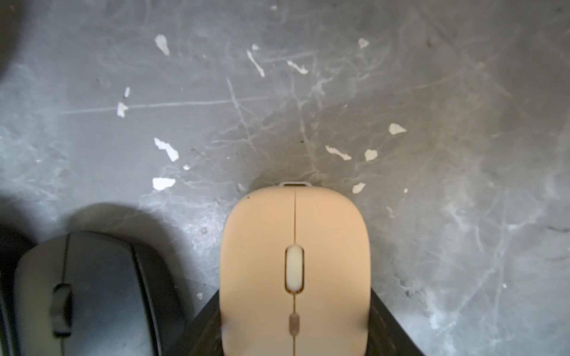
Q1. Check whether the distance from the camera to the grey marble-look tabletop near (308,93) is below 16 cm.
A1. Yes.

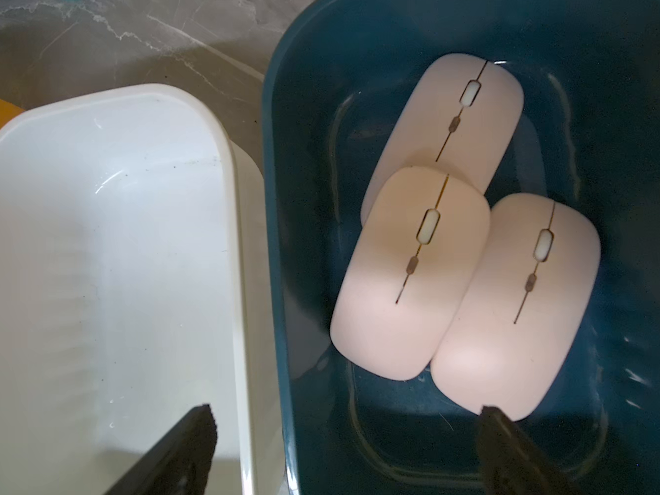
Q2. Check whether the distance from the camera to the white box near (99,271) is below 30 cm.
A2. Yes.

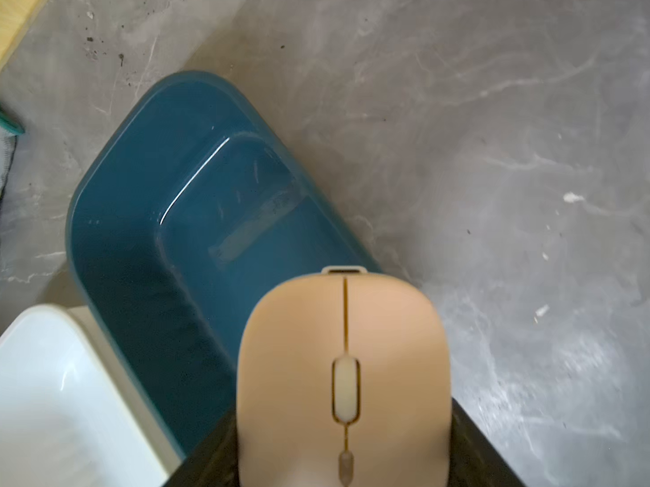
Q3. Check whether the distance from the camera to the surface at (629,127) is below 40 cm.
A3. Yes.

